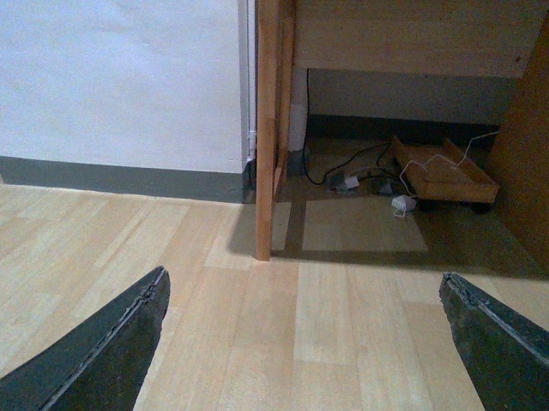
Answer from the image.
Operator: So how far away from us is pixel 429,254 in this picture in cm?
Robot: Roughly 92.6 cm
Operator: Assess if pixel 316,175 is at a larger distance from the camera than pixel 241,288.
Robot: Yes
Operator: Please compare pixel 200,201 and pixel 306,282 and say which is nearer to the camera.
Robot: Pixel 306,282
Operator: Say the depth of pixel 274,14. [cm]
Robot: Roughly 60.6 cm
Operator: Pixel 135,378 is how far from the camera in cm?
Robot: Roughly 8.2 cm
